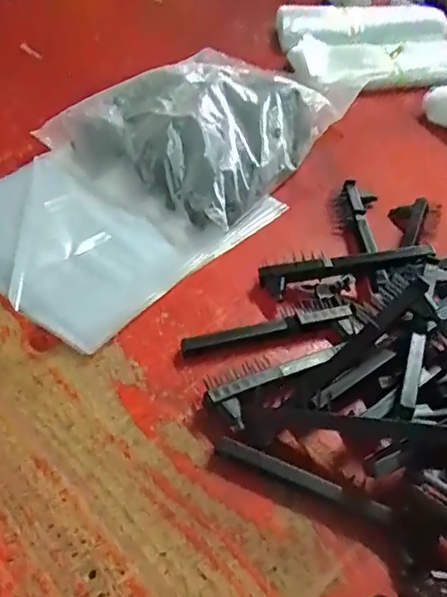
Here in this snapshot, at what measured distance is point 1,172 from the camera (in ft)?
2.257

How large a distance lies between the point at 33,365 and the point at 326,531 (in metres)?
0.293

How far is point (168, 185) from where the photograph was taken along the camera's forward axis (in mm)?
649

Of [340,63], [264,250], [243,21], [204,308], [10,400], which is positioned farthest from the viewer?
[243,21]

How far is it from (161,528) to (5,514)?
122 mm

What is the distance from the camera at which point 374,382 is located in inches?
20.47

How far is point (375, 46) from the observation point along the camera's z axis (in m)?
0.942

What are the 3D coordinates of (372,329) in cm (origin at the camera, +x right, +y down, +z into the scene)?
(13.7, 2.9, 51.4)

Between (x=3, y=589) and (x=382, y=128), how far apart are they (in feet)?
2.429

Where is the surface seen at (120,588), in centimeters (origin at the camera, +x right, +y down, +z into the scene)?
(-7.5, 21.0, 39.5)

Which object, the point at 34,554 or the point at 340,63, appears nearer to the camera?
the point at 34,554

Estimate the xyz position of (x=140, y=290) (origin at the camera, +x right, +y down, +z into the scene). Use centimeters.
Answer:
(-8.8, -0.8, 57.7)

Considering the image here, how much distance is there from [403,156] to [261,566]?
1.955ft

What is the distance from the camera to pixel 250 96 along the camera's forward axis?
0.752m

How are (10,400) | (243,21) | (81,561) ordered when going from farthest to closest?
(243,21), (10,400), (81,561)

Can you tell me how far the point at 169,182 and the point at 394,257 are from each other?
0.880 feet

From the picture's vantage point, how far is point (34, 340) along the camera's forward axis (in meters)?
0.523

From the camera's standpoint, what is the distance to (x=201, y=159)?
2.096ft

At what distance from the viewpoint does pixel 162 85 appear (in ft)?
2.471

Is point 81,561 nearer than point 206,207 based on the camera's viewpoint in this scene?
Yes

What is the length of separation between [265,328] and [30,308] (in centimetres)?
23.7

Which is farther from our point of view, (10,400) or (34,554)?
(10,400)

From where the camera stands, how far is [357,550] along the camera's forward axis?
1.417 feet
